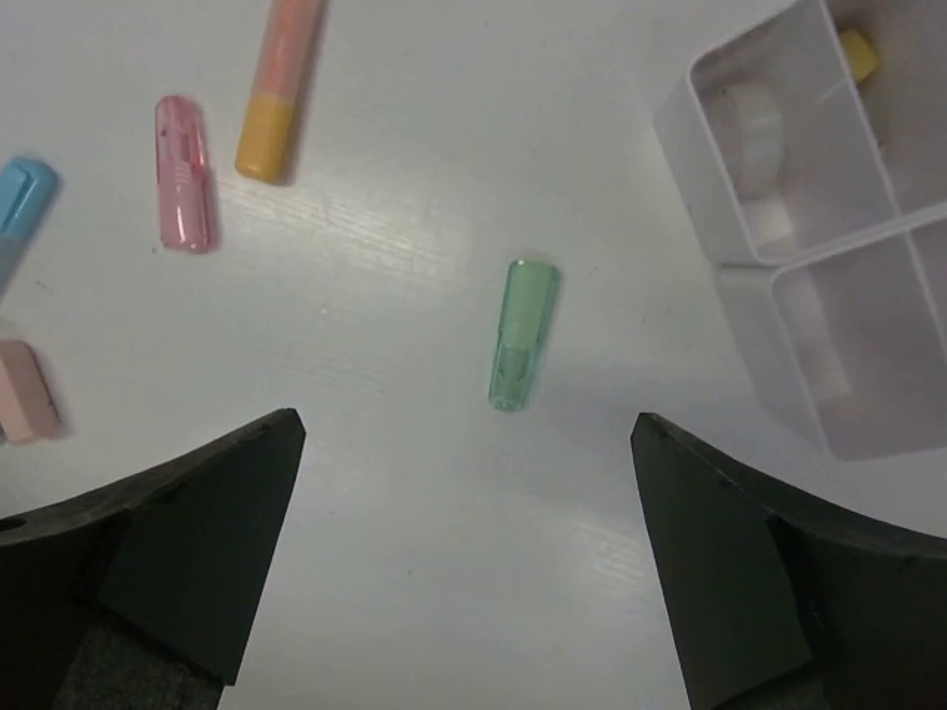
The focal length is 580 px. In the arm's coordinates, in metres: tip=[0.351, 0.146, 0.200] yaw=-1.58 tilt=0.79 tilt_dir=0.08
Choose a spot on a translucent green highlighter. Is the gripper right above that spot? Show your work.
Translucent green highlighter: at (530, 281)
Going straight down, the gripper lands at: (506, 358)
Offset right in the image ≈ 0.014 m
Offset up in the image ≈ 0.041 m
Image right, in the arm's axes = (cos(yaw), sin(yaw)) = (cos(-1.58), sin(-1.58)) = (-0.009, -1.000)
Image up, in the arm's axes = (-sin(yaw), cos(yaw)) = (1.000, -0.009)
Move = offset right * image right + offset up * image up = 0.014 * (-0.009, -1.000) + 0.041 * (1.000, -0.009) = (0.041, -0.014) m
Target = tip + move = (0.351, 0.146) + (0.041, -0.014) = (0.392, 0.132) m
Distance to move = sqrt(0.041^2 + (-0.014)^2) = 0.043 m
Lined up (within 0.02 m)? 0.043 >= 0.02, so no
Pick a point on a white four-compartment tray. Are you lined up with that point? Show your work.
White four-compartment tray: at (790, 266)
Going straight down, the gripper lands at: (506, 358)
Offset right in the image ≈ 0.122 m
Offset up in the image ≈ 0.045 m
Image right, in the arm's axes = (cos(yaw), sin(yaw)) = (cos(-1.58), sin(-1.58)) = (-0.009, -1.000)
Image up, in the arm's axes = (-sin(yaw), cos(yaw)) = (1.000, -0.009)
Move = offset right * image right + offset up * image up = 0.122 * (-0.009, -1.000) + 0.045 * (1.000, -0.009) = (0.044, -0.122) m
Target = tip + move = (0.351, 0.146) + (0.044, -0.122) = (0.395, 0.024) m
Distance to move = sqrt(0.044^2 + (-0.122)^2) = 0.130 m
Lined up (within 0.02 m)? 0.130 >= 0.02, so no
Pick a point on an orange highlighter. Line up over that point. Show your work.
Orange highlighter: at (271, 111)
Going straight down, the gripper lands at: (506, 358)
Offset right in the image ≈ -0.124 m
Offset up in the image ≈ 0.132 m
Image right, in the arm's axes = (cos(yaw), sin(yaw)) = (cos(-1.58), sin(-1.58)) = (-0.009, -1.000)
Image up, in the arm's axes = (-sin(yaw), cos(yaw)) = (1.000, -0.009)
Move = offset right * image right + offset up * image up = -0.124 * (-0.009, -1.000) + 0.132 * (1.000, -0.009) = (0.133, 0.123) m
Target = tip + move = (0.351, 0.146) + (0.133, 0.123) = (0.484, 0.269) m
Distance to move = sqrt(0.133^2 + 0.123^2) = 0.181 m
Lined up already (within 0.02 m)? 0.181 >= 0.02, so no
